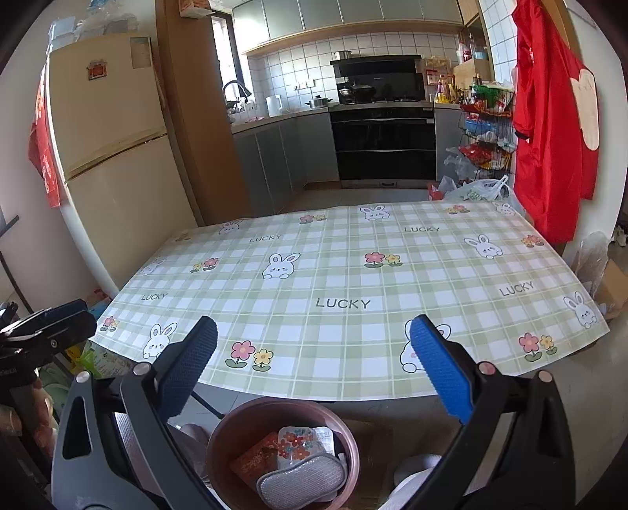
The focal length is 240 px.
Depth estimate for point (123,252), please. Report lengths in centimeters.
approx. 63.9 cm

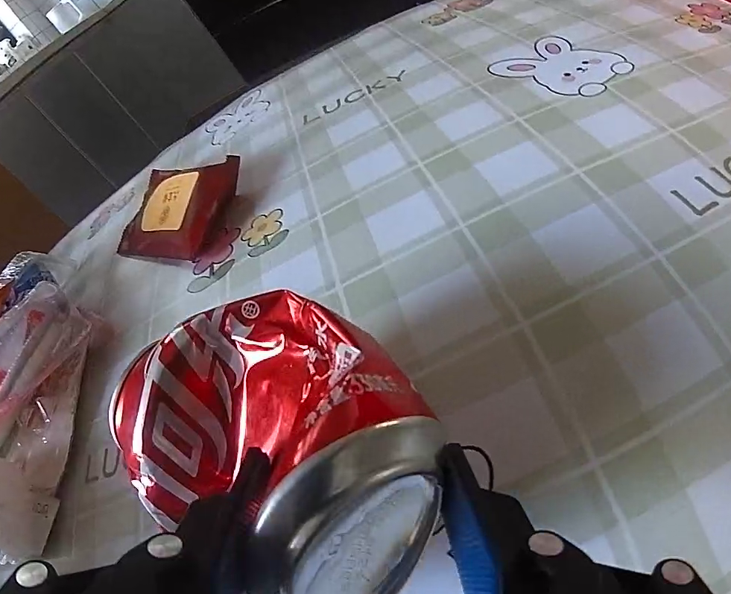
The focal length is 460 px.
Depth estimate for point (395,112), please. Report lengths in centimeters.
approx. 30.7 cm

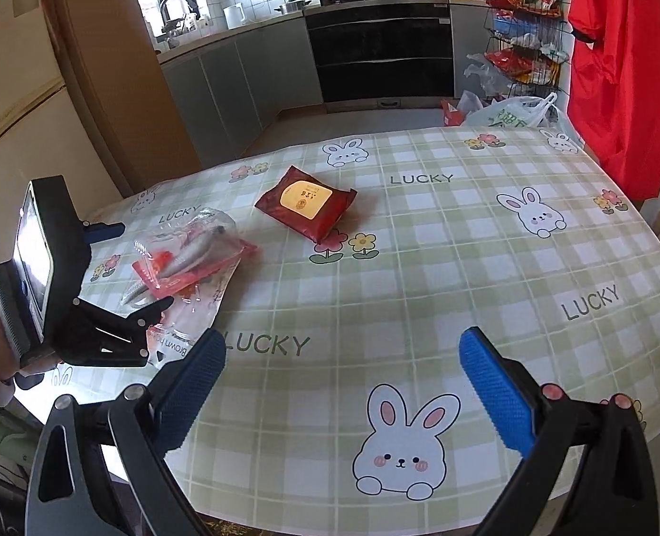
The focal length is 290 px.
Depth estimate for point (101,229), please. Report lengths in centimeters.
approx. 23.5 cm

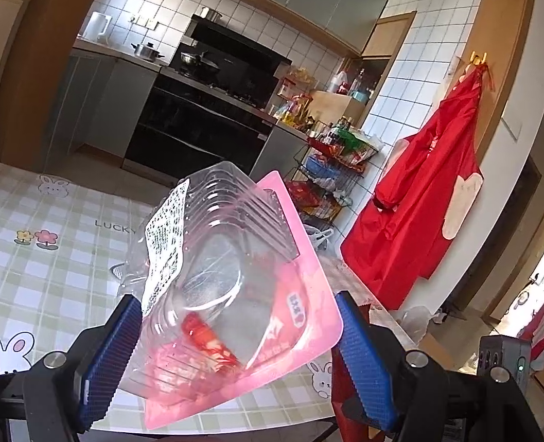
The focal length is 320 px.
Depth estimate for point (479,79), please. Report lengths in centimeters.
approx. 101.9 cm

